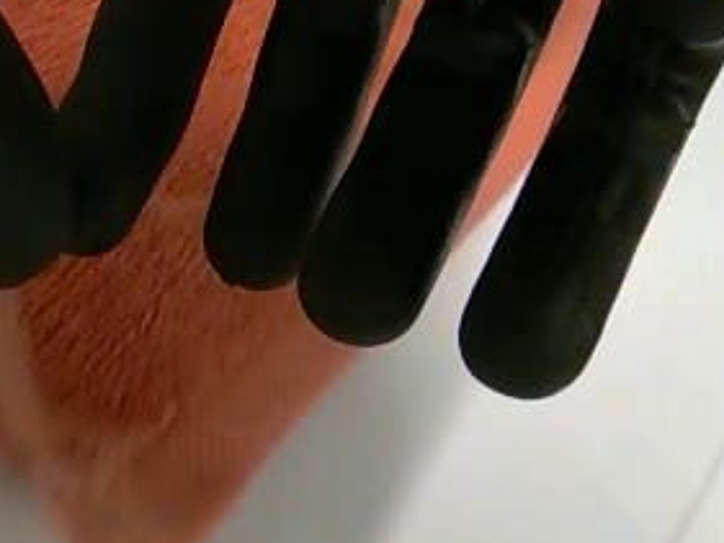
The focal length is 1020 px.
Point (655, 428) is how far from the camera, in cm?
24.4 centimetres
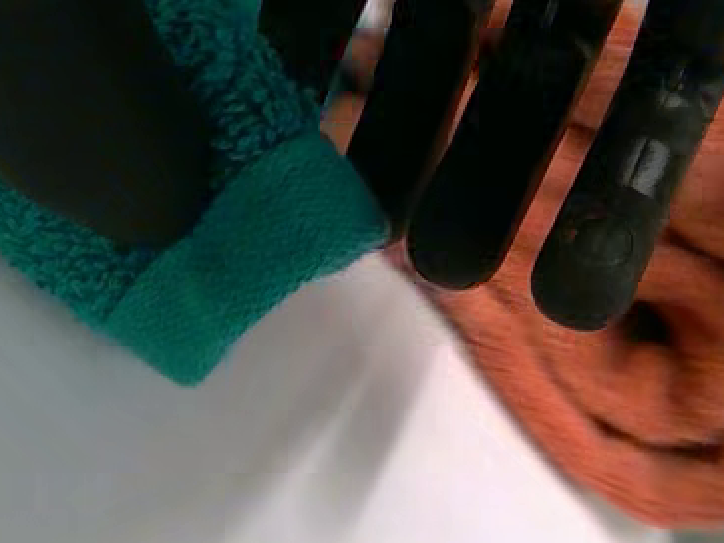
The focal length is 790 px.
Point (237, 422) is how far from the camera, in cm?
15.4 centimetres
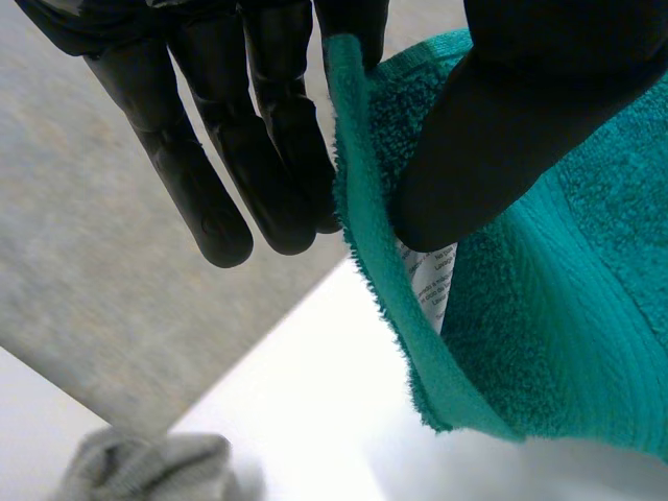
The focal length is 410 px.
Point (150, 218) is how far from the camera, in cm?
62.8 centimetres
